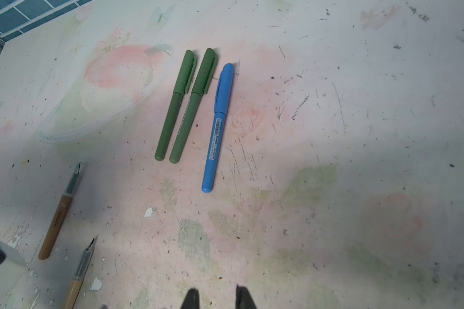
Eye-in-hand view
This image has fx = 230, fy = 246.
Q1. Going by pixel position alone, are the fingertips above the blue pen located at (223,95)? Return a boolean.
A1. False.

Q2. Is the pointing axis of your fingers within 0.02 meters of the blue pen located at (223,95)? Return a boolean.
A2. false

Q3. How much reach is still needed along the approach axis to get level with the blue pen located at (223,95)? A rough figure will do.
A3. The gripper's remaining advance to be level with the blue pen located at (223,95) is 0.19 meters.

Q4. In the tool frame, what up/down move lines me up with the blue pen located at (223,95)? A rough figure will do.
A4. The up/down offset of the blue pen located at (223,95) from the tool axis, in gripper coordinates, is 0.04 meters up.

